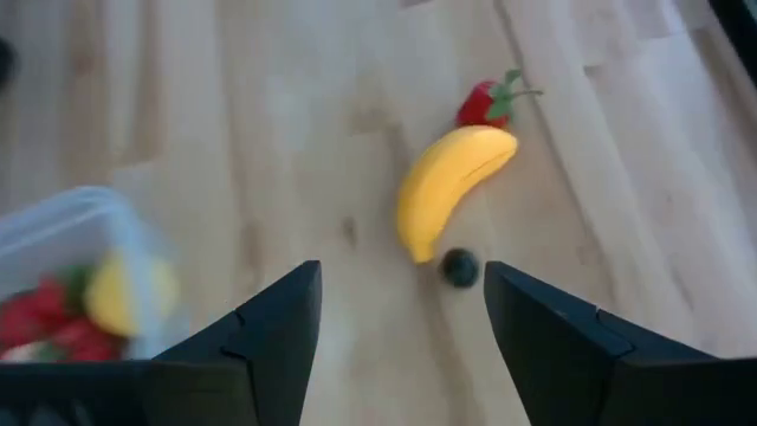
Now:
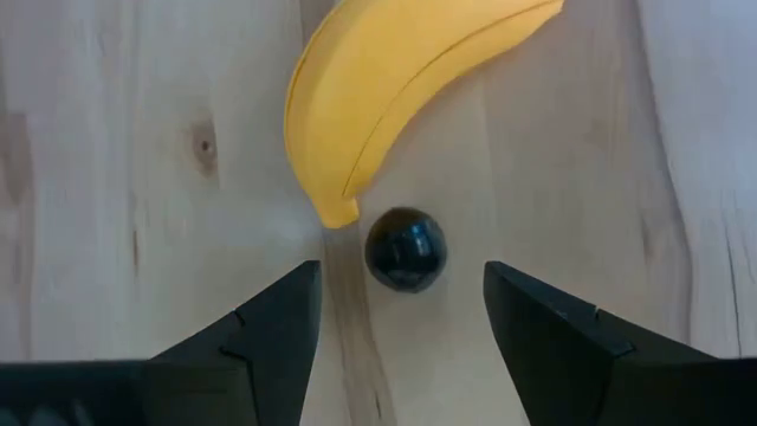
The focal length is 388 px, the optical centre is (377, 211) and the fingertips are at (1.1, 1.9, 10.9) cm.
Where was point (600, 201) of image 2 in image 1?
[554, 243]
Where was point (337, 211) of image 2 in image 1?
[425, 252]
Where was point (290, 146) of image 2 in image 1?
[402, 223]
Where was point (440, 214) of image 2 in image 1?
[474, 251]
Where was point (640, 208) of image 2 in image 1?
[576, 246]
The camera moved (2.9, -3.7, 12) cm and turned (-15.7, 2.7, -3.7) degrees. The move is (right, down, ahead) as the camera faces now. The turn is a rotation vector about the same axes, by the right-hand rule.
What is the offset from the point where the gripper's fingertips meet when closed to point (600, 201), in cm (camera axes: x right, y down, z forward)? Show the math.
Match in image 1: (554, 243)
Lens distortion: small
With the camera's turn undone = (554, 243) rotated by (15.7, -2.7, 3.7) degrees = (535, 147)
Shift in x = 535 − 600 = -65 px
Pixels from centre = 535 − 377 = 158 px
Depth = (focal length × move right − pixels from centre × move ahead) / shift = (388 × 2.9 − 158 × 12) / (-65) = (1125.2 − 1896) / (-65) = -770.8 / (-65) = 11.9 cm
Right of the camera = (x − centre x) × depth / focal length = (600 − 377) × 11.9 / 388 = 6.8 cm
Down from the camera = (y − centre y) × depth / focal length = (201 − 211) × 11.9 / 388 = -0.3 cm
Offset = (right, down, depth) − fingertips = (6.8, -0.3, 11.9) − (1.1, 1.9, 10.9) = (5.7, -2.2, 1.0) cm
Is that point where the fingertips would close? no
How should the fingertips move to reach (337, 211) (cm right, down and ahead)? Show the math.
Match in image 1: (425, 252)
Lens distortion: small
With the camera's turn undone = (425, 252) rotated by (15.7, -2.7, 3.7) degrees = (407, 147)
Shift in x = 407 − 337 = 70 px
Pixels from centre = 407 − 377 = 30 px
Depth = (focal length × move right − pixels from centre × move ahead) / shift = (388 × 2.9 − 30 × 12) / 70 = (1125.2 − 360) / 70 = 765.2 / 70 = 10.9 cm
Right of the camera = (x − centre x) × depth / focal length = (337 − 377) × 10.9 / 388 = -1.1 cm
Down from the camera = (y − centre y) × depth / focal length = (211 − 211) × 10.9 / 388 = 0.0 cm
Offset = (right, down, depth) − fingertips = (-1.1, 0.0, 10.9) − (1.1, 1.9, 10.9) = (-2.2, -1.9, 0.0) cm
Is that point where the fingertips would close? maybe
